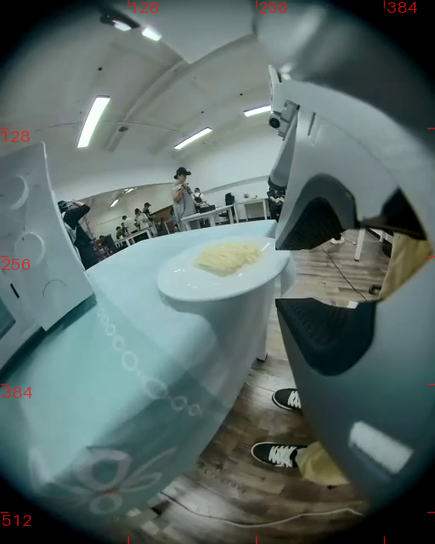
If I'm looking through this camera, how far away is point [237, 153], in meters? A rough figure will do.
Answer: Approximately 3.5 meters
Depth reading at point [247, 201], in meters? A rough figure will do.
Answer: Approximately 3.6 meters
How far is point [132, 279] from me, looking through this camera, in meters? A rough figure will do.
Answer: Approximately 0.2 meters
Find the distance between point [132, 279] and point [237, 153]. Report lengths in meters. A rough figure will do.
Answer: Approximately 5.4 meters
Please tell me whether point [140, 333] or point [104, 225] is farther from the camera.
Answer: Point [104, 225]
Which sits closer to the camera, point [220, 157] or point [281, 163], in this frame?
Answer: Point [281, 163]
